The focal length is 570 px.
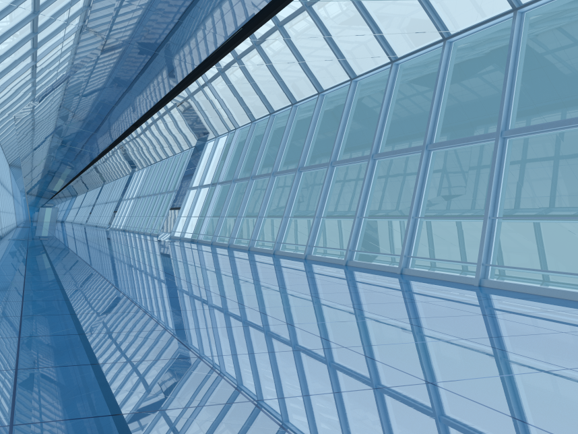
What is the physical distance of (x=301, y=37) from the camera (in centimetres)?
922

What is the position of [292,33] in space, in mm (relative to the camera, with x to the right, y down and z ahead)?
(40, -2844, 8834)

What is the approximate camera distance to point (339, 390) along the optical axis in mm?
3296

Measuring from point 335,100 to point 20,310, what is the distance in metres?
36.4

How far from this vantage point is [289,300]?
22.3 ft

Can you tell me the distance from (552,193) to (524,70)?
1062cm

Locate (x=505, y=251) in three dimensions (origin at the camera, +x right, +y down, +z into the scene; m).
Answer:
(16.73, 2.51, 46.98)

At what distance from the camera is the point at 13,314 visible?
542 cm

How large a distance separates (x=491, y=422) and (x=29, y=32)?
35.0ft

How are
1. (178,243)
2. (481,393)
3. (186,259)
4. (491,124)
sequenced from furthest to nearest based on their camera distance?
(491,124), (178,243), (186,259), (481,393)

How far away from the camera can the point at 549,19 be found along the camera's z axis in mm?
50376

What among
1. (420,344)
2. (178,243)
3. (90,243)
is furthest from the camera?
(178,243)

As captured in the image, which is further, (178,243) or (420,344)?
(178,243)

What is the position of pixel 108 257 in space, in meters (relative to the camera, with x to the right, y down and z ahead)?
(-3.81, 0.78, 13.12)

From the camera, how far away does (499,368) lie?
3852 mm

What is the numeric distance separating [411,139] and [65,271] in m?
36.0

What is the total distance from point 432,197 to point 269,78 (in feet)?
106

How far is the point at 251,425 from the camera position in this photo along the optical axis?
275 centimetres

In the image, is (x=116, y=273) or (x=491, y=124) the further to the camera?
(x=491, y=124)

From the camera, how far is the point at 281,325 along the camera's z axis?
5161mm

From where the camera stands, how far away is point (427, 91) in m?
44.8

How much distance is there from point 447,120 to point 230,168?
1777 centimetres

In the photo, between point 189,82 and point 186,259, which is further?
point 186,259
